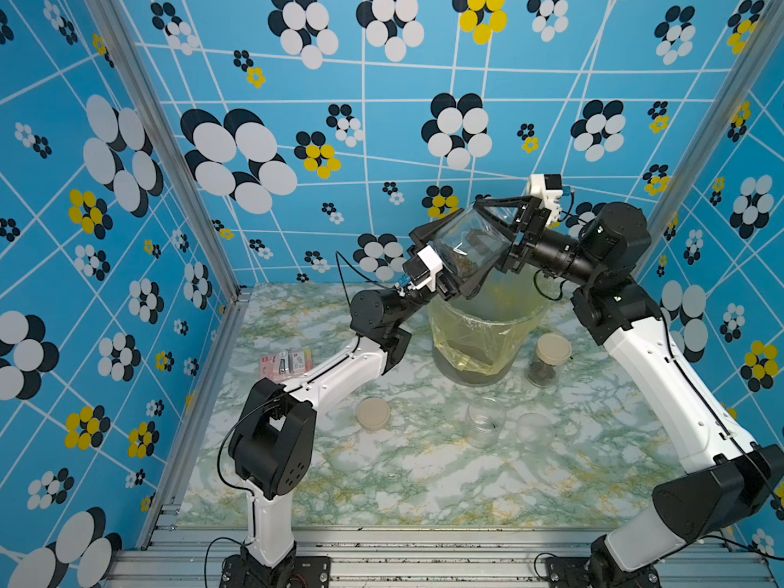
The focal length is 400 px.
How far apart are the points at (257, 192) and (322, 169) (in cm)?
18.0
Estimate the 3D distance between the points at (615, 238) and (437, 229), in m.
0.235
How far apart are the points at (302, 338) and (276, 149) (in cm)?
48.0
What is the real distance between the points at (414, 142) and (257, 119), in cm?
35.0
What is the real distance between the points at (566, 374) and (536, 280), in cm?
53.5
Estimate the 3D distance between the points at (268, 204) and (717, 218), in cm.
104.6
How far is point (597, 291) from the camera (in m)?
0.530
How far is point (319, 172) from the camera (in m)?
0.986
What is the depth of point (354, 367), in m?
0.594
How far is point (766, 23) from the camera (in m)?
0.725
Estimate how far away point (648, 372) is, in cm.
48.5
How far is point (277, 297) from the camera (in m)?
1.218
